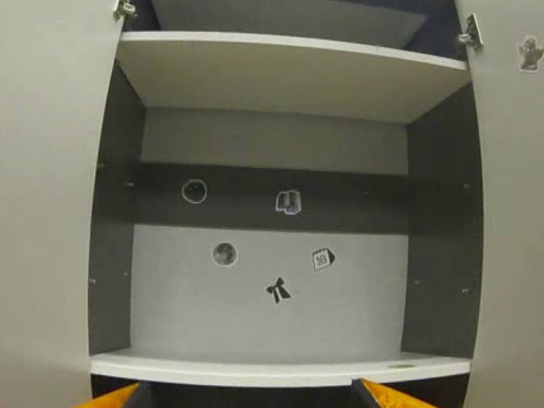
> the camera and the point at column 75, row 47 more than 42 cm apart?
no
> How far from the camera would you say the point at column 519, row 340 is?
around 35.4 cm
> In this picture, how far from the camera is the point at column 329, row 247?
around 74.0 cm
